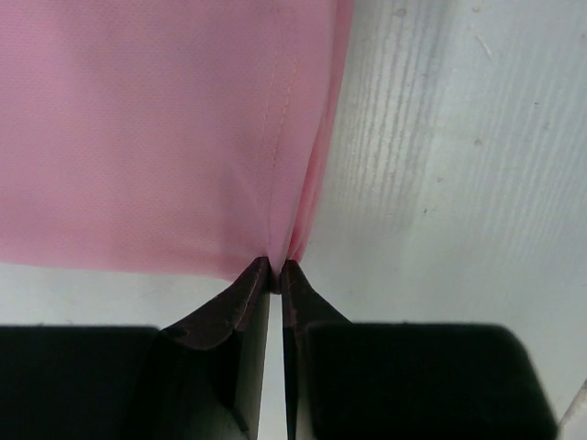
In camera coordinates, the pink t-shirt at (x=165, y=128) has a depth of 5.6 inches.
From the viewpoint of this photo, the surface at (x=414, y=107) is 5.5 inches away.
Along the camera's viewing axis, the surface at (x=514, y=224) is 6.4 inches out.
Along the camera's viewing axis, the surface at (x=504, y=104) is 5.5 inches out.
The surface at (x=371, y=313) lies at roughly 7.3 inches from the camera.
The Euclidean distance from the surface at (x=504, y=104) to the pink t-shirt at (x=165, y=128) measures 5.3 inches.
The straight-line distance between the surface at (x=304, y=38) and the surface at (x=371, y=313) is 5.2 inches.
